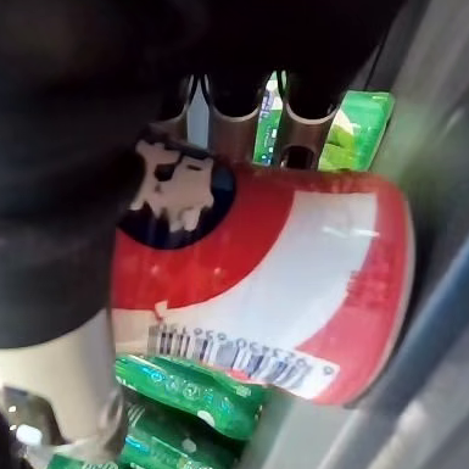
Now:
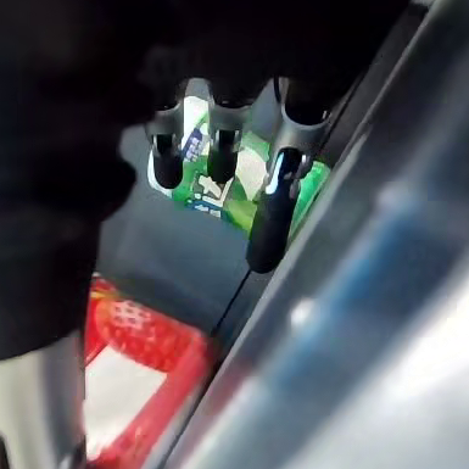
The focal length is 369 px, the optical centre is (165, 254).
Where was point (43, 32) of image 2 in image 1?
on the gripper
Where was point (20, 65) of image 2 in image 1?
on the gripper
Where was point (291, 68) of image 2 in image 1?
on the gripper
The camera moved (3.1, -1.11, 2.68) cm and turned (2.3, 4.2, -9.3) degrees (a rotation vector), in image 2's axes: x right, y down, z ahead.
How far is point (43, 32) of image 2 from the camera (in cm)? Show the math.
Same point in image 1: it moves with the camera, so can't triangulate
Depth ≈ 4.3 cm
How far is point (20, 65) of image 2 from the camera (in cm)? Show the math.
Same point in image 1: it moves with the camera, so can't triangulate
Depth ≈ 4.4 cm
